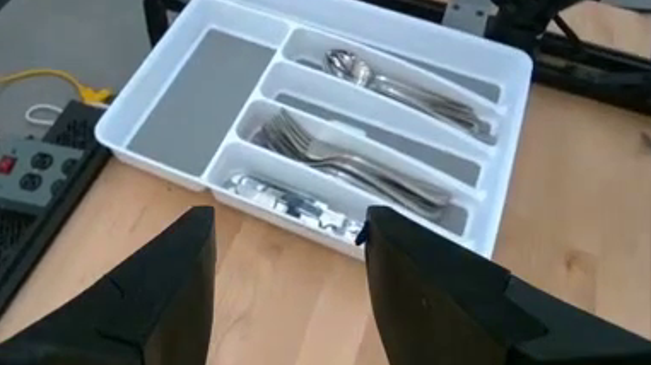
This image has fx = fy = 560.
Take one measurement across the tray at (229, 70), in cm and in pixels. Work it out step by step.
Actual size ≈ 39.8 cm
Edge pixels: (142, 64), (510, 175)
Apparent size = √((510 − 142)² + (175 − 64)²) = 384 px
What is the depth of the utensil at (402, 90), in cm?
61.0
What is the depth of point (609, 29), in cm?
70.5
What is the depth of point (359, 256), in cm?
51.3
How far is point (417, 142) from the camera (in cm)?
59.5
